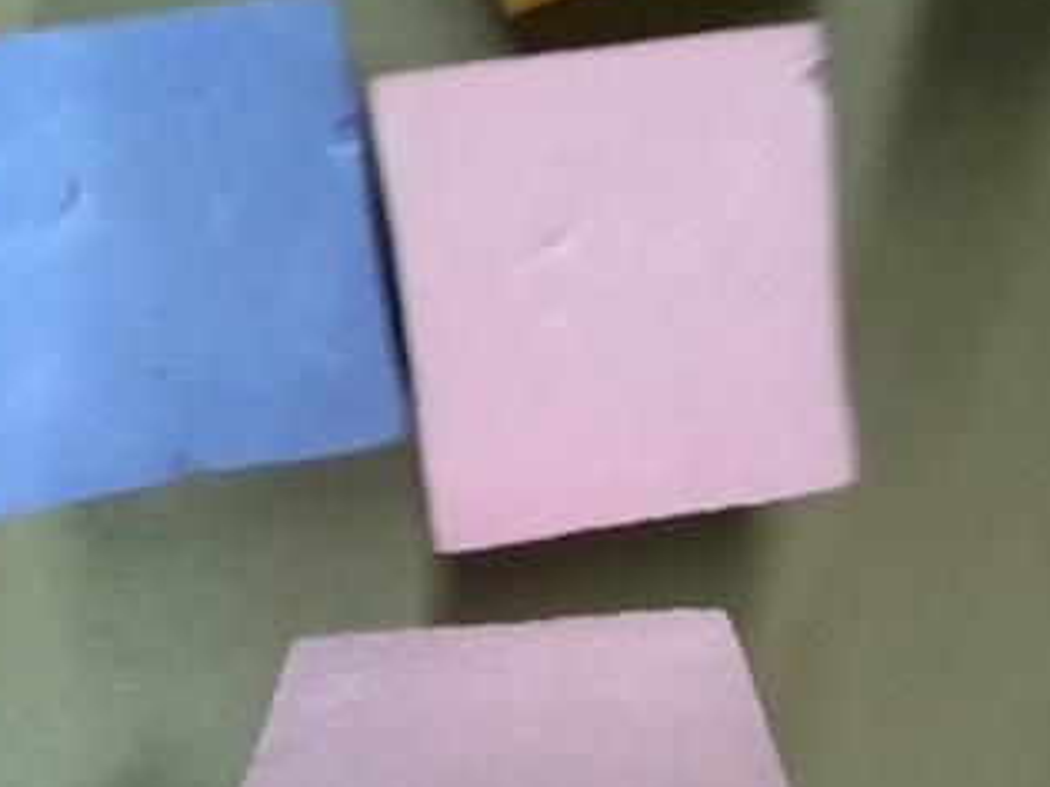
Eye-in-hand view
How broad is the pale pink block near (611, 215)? around 5.8 centimeters
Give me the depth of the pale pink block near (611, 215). around 17.0 centimeters
